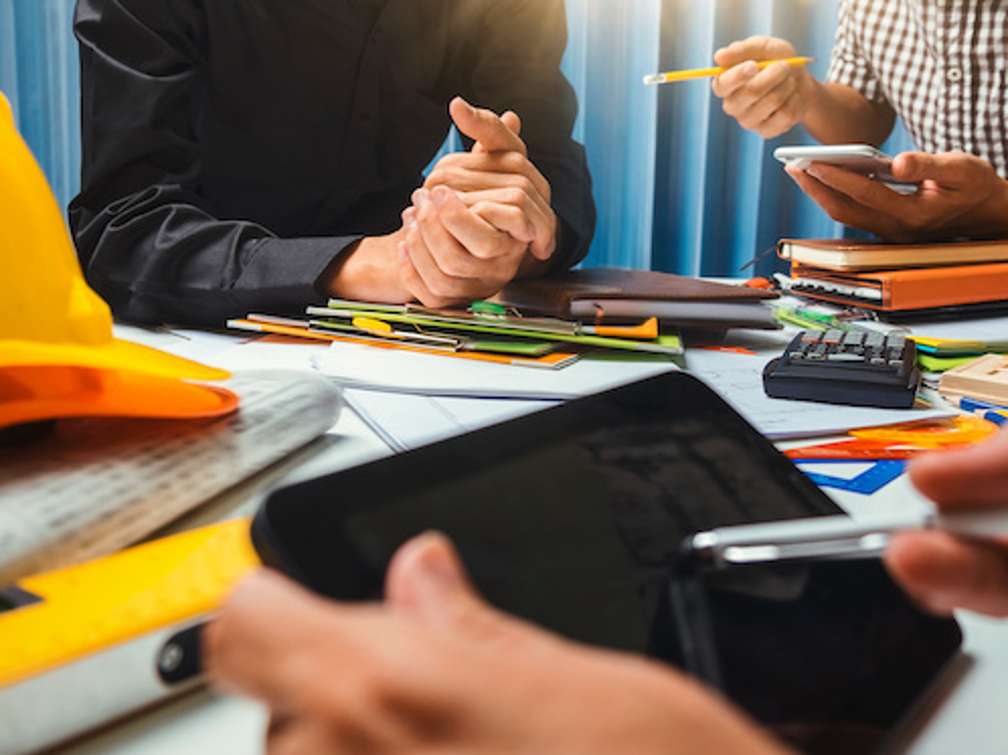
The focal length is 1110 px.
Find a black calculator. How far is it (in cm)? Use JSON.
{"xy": [847, 369], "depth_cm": 73.6}
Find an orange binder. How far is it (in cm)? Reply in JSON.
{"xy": [954, 284], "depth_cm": 93.7}
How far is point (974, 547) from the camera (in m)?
0.414
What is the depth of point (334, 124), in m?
1.255
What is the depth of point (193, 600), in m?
0.459
